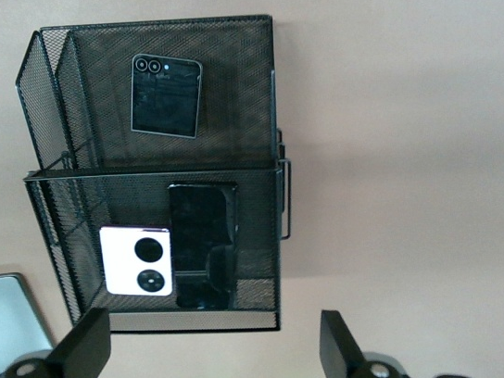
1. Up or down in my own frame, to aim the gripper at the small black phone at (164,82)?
Up.
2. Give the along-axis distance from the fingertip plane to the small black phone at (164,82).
About 23.6 cm.
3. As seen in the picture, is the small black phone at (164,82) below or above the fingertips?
Above.
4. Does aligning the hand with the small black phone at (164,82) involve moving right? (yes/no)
No.
